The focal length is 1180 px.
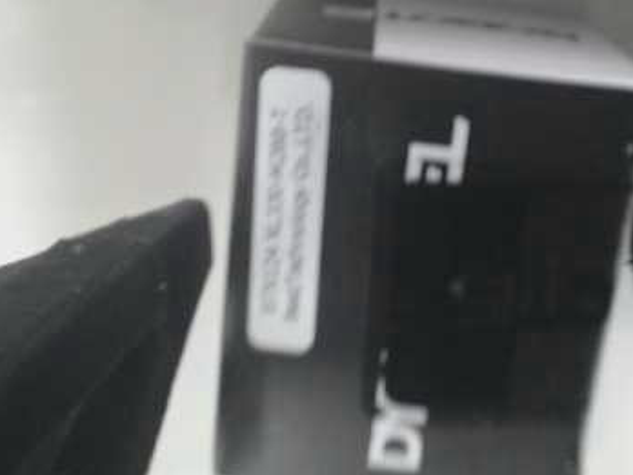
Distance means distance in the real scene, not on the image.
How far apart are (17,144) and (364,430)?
0.08m

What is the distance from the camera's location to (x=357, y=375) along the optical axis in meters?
0.14

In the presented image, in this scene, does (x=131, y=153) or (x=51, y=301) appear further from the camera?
(x=131, y=153)

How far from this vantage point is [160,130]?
191mm

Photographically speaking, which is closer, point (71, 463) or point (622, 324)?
point (71, 463)

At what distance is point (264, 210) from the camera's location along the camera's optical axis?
0.455ft

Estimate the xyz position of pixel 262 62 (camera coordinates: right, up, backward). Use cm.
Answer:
(-0.6, 2.0, -13.3)

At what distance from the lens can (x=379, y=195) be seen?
0.14 metres

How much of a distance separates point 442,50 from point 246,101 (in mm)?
24

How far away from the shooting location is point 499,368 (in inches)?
5.66

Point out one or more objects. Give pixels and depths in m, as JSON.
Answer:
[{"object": "black box", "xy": [430, 252], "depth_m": 0.139}]

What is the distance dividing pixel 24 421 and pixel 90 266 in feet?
0.08

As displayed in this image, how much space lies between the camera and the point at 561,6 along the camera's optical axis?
179 mm

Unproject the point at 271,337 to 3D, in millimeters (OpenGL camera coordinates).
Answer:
(-5, -12, -144)

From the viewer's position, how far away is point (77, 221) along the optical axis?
19.7 centimetres

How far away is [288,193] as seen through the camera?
0.14 m

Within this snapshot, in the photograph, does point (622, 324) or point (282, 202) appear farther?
point (622, 324)
